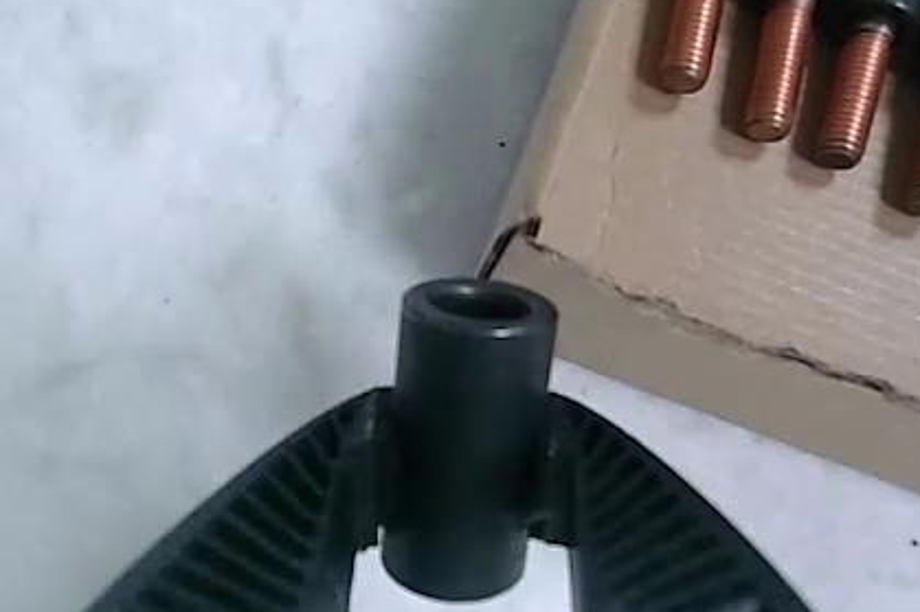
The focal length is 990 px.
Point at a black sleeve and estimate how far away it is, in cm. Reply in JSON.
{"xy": [468, 501], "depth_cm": 12.2}
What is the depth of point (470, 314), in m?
0.128
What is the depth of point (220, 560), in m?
0.098
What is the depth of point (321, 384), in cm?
17.2
